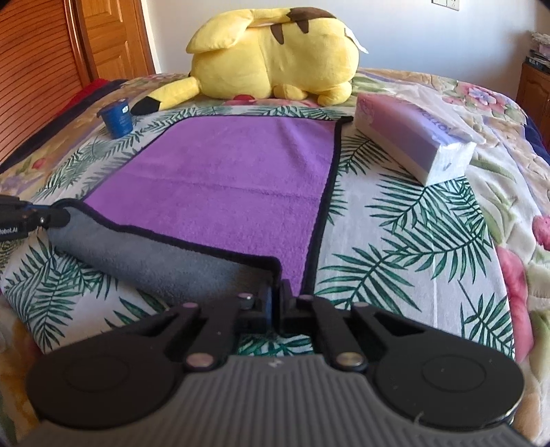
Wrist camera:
Operator: what is distance between pixel <219, 154> and pixel <383, 32>
Report lengths in cm.
Robot: Straight line: 130.8 centimetres.
Operator: By how much does the camera's distance to pixel <369, 97> exceed its distance to pixel <448, 225> in cm?
Robot: by 8.1 centimetres
Operator: Which sits in front relative to the camera, pixel <270, 379> or pixel <89, 183>?
Robot: I'd say pixel <270, 379>.
Operator: Determine the additional camera distance of pixel <216, 11> over pixel <219, 154>. Report lengths in cm.
Robot: by 79.1 centimetres
